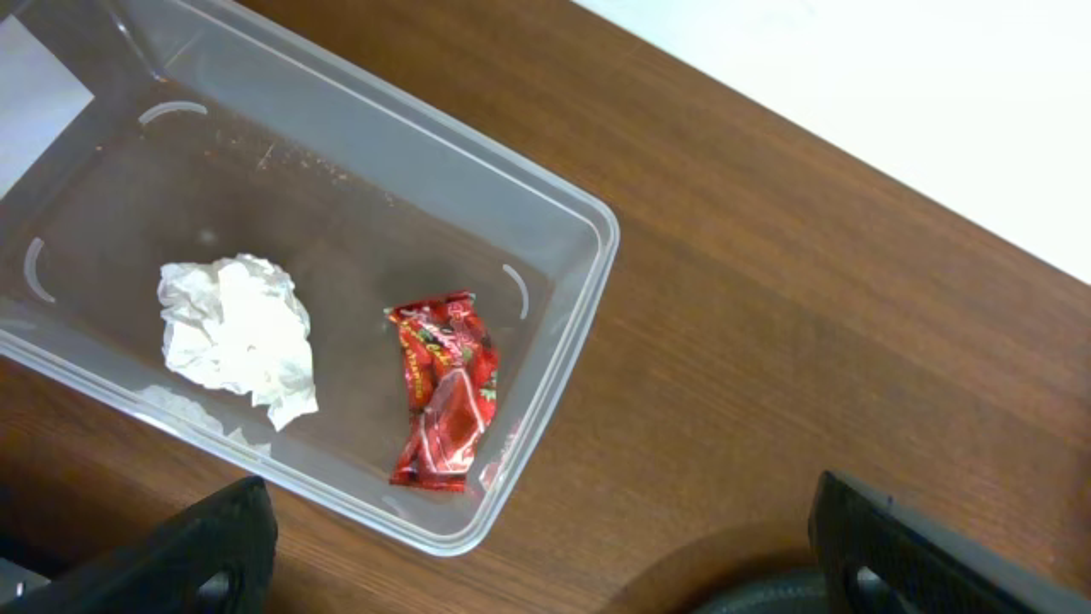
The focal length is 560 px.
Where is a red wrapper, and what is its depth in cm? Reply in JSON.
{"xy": [449, 352], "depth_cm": 32.1}
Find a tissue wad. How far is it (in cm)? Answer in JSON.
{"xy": [236, 347], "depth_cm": 29.4}
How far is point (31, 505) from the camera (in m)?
0.288
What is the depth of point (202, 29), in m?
0.296
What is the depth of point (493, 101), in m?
0.406
